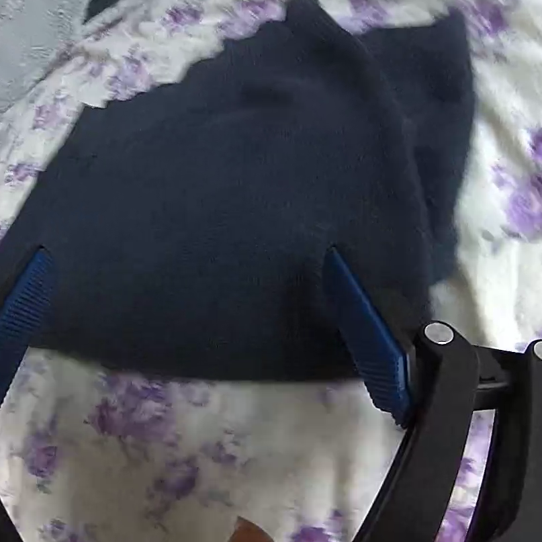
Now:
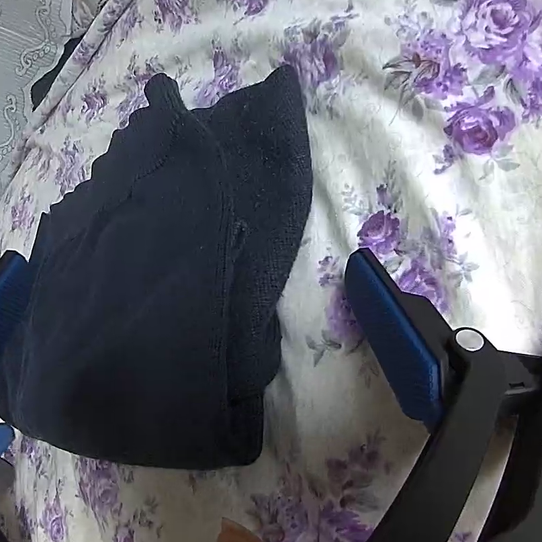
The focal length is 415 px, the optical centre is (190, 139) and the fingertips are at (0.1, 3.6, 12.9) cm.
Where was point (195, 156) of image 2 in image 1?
[350, 67]
